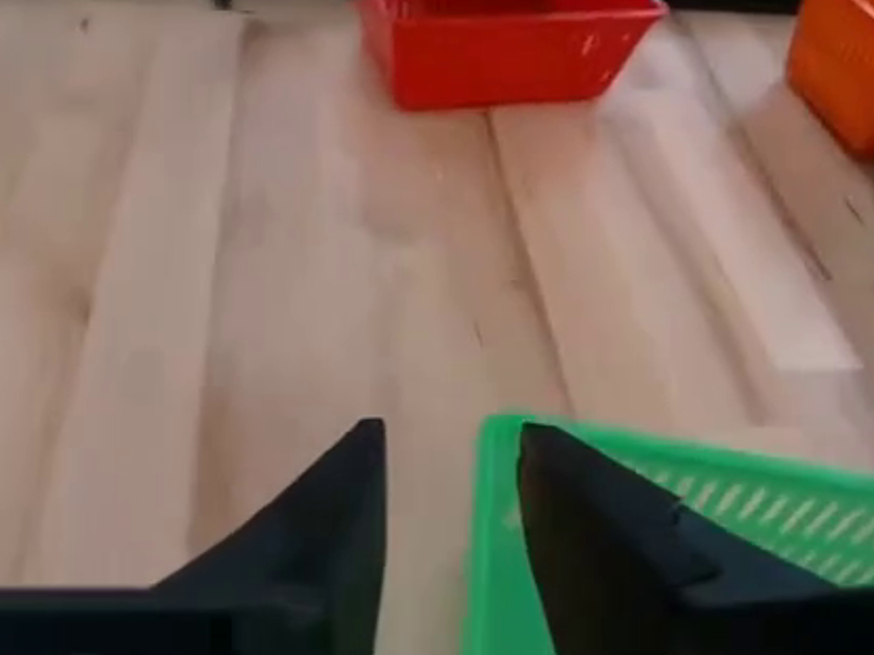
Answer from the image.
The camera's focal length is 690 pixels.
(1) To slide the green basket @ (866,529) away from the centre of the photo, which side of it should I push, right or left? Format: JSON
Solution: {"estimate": "left"}
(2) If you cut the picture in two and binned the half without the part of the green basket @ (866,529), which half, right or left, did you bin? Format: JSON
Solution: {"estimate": "left"}
